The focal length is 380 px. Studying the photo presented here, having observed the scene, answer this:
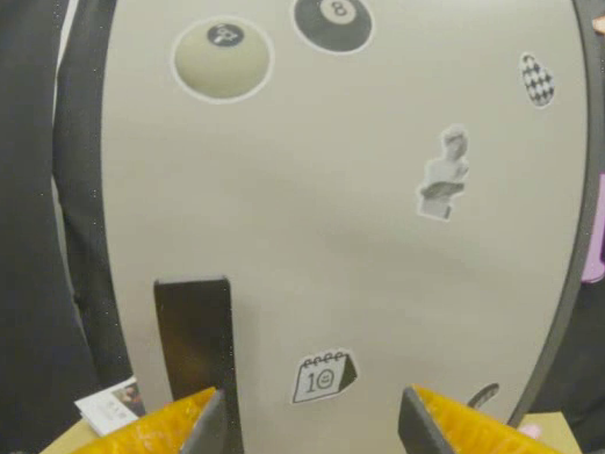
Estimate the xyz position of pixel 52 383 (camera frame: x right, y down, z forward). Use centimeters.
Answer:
(-76.1, 52.1, 87.3)

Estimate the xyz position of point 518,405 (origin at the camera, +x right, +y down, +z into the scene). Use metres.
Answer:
(0.246, 0.225, 0.334)

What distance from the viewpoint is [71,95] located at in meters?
0.91

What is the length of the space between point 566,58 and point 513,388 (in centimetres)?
37.0

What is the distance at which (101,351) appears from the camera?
0.99 meters

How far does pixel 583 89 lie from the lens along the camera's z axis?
0.828 feet

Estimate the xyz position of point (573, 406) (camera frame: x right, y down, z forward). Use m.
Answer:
(0.851, 0.618, 0.832)

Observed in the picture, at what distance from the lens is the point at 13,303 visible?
0.81 meters

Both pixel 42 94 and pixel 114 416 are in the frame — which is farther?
pixel 42 94

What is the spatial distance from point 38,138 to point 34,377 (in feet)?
2.61

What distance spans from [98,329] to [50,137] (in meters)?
0.66

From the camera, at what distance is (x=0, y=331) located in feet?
2.50

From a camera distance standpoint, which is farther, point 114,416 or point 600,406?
point 600,406

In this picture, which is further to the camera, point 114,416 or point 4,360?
point 4,360

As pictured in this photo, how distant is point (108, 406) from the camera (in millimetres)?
617

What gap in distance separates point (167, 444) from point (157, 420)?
0.63 inches

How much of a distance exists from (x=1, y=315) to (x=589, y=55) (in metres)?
1.29

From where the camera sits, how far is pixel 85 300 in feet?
3.19

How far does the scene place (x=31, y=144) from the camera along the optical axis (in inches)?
33.59

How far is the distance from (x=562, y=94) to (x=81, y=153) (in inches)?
42.00

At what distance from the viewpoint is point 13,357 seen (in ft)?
2.57
